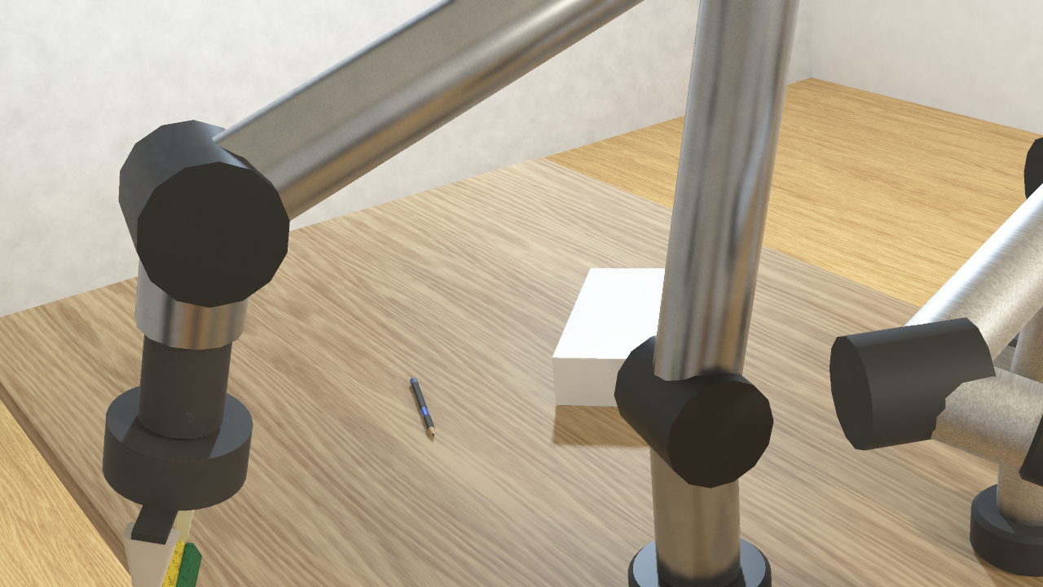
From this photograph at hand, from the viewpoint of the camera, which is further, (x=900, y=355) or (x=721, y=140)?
(x=721, y=140)

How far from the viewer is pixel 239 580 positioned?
114.0cm

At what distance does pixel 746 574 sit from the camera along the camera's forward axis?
1029mm

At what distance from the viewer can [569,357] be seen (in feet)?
4.379

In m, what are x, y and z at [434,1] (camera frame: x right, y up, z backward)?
(-0.272, 0.915, -4.450)

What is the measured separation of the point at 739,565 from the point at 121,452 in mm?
459

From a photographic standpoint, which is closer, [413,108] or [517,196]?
[413,108]

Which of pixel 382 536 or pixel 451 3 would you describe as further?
pixel 382 536

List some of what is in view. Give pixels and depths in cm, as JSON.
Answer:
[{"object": "pencil", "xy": [422, 406], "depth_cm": 136.7}]

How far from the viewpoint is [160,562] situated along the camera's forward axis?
805mm

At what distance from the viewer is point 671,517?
998 millimetres

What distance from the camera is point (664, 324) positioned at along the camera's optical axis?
0.955 m

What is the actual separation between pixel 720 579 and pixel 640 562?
0.067 metres

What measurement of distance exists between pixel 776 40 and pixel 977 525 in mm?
427

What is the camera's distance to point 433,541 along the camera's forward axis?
3.824 feet

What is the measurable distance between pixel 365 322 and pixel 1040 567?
0.783 m

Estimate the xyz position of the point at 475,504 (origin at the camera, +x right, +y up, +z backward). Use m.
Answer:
(-0.039, -0.180, -1.212)

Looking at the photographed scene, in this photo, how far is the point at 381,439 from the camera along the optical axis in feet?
4.362
